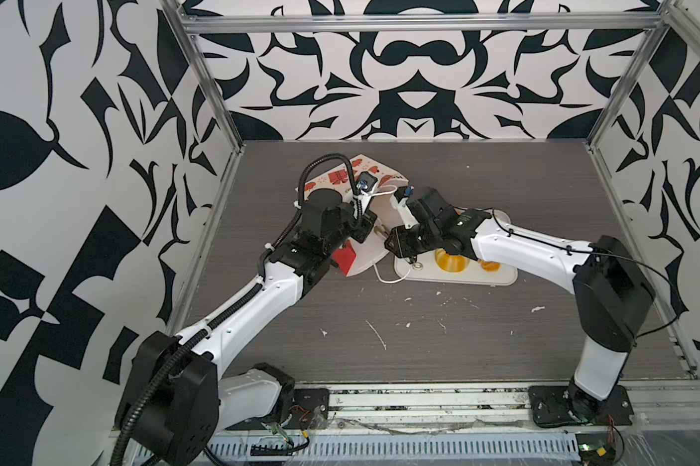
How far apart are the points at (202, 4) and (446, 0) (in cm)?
59.9
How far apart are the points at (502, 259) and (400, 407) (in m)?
0.40
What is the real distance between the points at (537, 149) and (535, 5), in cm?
48.5
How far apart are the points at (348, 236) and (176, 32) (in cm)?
71.3
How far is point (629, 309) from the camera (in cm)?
49.1
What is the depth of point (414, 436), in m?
0.72
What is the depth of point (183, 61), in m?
1.01
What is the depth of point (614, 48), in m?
1.03
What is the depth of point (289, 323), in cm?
86.9
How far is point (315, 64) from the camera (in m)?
1.06
